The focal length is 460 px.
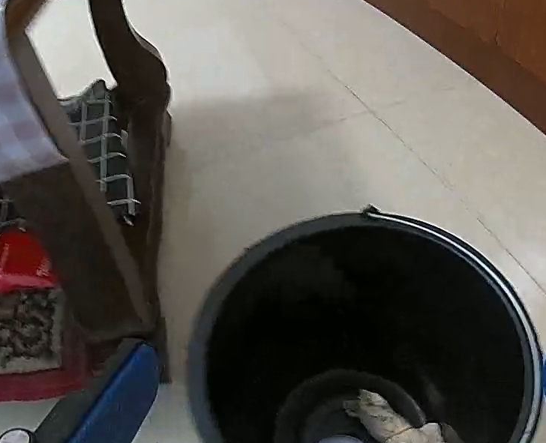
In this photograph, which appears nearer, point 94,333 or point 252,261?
point 252,261

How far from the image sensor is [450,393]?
0.409m

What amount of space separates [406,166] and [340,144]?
0.122 metres

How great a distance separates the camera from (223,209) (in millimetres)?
703

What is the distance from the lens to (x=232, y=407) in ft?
1.140

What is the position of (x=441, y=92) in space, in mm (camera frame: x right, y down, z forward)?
(338, -265, 868)

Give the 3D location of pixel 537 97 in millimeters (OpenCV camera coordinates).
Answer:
(491, -237, 742)

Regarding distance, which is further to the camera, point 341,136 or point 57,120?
point 341,136

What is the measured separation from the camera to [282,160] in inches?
30.06

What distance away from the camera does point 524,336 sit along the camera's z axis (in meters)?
0.277

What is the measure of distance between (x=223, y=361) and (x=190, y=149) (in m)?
0.534

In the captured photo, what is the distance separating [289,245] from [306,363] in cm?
18.6

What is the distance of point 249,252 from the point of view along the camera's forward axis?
34.7 cm

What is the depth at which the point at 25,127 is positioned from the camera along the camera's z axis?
0.246 m

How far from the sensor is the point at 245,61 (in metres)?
0.993

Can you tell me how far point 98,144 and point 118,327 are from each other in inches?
12.74

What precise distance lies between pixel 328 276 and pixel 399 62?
2.364 ft

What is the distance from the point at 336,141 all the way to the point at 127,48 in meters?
0.390

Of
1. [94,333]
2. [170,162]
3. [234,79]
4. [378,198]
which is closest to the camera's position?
[94,333]

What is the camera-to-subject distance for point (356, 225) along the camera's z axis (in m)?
0.355

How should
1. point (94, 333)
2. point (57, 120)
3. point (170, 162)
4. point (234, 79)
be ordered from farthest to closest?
point (234, 79) > point (170, 162) > point (94, 333) > point (57, 120)

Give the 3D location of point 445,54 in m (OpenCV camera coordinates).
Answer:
(0.384, -0.385, 0.951)

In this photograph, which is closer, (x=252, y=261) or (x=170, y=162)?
(x=252, y=261)
